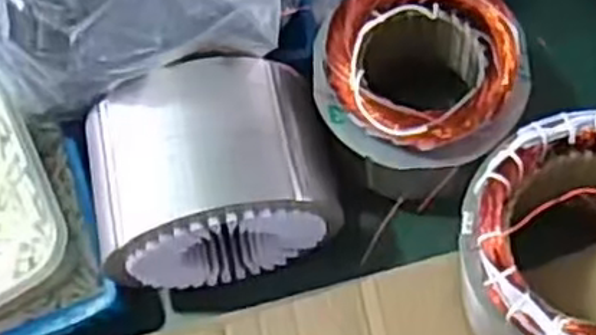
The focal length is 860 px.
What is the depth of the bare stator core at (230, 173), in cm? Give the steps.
Endpoints: (89, 173), (335, 173)
Physical size ≈ 16.8 cm
Apparent size = 335 − 89 = 246 px
Depth = focal length × physical size / apparent size = 860 × 16.8 / 246 = 58.7 cm
